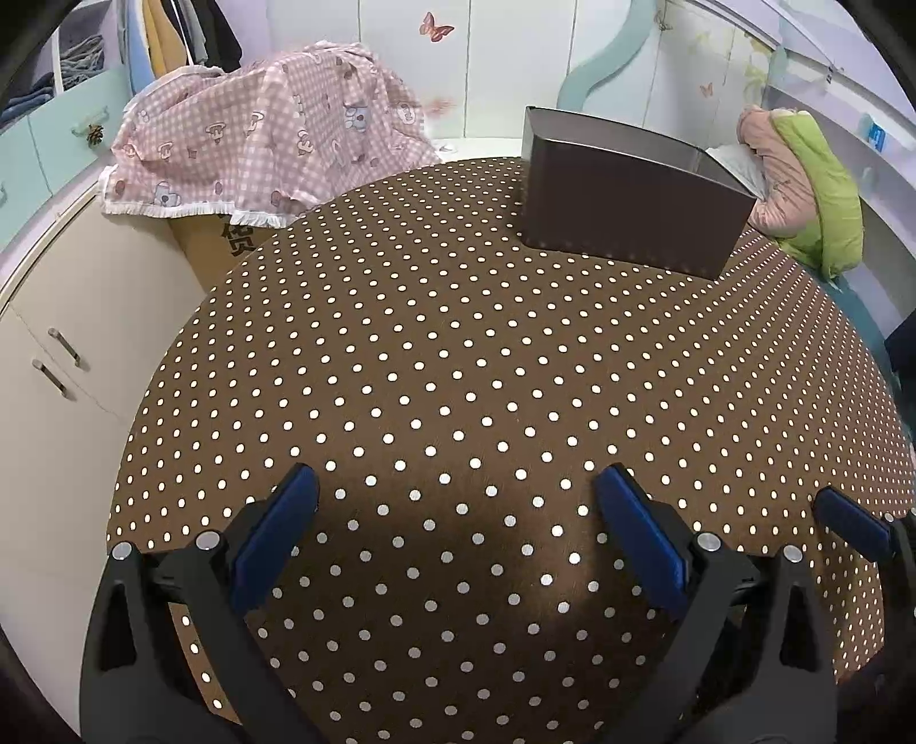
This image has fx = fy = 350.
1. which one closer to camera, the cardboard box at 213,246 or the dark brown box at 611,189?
dark brown box
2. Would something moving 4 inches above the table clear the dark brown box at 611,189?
Yes
